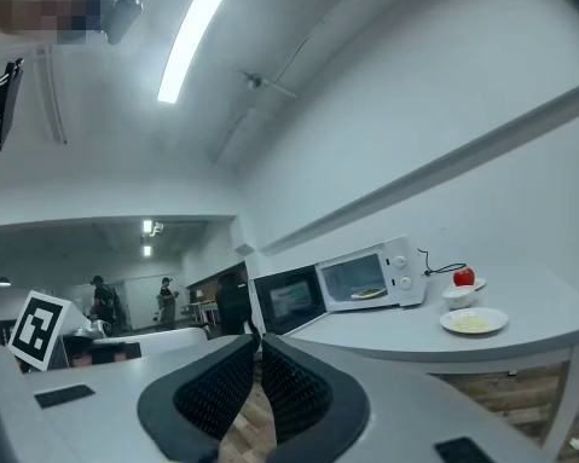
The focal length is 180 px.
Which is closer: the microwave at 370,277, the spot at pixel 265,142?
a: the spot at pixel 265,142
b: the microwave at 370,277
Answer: b: the microwave at 370,277
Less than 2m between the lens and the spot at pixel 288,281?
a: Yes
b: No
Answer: a: Yes
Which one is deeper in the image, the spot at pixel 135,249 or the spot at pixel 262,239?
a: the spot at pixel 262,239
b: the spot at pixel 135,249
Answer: b: the spot at pixel 135,249
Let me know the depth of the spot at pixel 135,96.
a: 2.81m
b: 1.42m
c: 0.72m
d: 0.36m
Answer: b: 1.42m
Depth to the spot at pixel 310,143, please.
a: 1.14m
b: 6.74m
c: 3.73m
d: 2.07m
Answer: d: 2.07m
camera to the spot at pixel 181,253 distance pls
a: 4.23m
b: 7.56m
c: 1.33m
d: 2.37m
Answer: a: 4.23m
